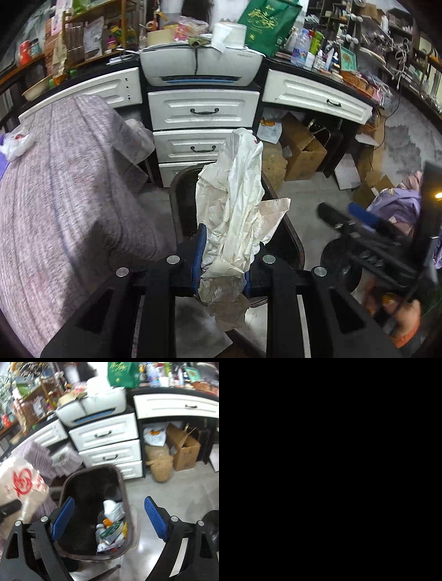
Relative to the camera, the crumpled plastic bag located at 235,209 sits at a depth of 4 inches.
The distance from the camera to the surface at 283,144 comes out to 42 inches.
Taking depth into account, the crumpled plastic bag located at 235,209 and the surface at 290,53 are 36 inches apart.
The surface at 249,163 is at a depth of 4 inches.
